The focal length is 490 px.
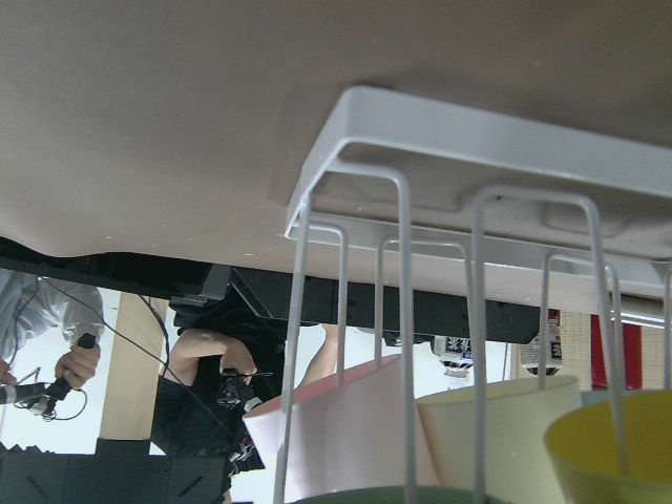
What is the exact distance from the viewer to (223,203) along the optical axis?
246mm

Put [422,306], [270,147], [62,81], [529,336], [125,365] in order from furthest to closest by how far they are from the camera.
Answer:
[125,365] > [529,336] > [422,306] > [270,147] > [62,81]

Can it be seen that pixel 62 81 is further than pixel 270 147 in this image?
No

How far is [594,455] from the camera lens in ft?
0.498

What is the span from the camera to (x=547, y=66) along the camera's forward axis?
0.108 m

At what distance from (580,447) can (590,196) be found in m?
0.088

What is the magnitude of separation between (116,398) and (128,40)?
0.997 m

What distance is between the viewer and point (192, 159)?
0.187 metres

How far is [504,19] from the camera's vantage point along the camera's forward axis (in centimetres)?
9.4

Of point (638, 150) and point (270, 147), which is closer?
point (638, 150)

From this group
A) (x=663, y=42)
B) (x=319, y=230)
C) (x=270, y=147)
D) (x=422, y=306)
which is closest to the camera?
(x=663, y=42)

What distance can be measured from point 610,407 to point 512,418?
0.048 m

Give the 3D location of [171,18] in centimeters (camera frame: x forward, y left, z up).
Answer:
(10.3, 3.5, 5.0)

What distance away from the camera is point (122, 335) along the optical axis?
0.979m

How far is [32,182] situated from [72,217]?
81 millimetres

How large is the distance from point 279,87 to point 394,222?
13.5 cm

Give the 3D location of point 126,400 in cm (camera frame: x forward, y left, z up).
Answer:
(97.3, 41.9, -29.0)

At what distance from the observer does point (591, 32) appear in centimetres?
9.5

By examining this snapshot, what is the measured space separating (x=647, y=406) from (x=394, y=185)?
0.117 m

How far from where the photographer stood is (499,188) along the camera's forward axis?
175mm

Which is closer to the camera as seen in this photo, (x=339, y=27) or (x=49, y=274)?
(x=339, y=27)

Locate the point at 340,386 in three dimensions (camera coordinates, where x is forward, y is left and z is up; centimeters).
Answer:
(19.0, -0.2, -5.1)

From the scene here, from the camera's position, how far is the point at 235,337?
1.565m
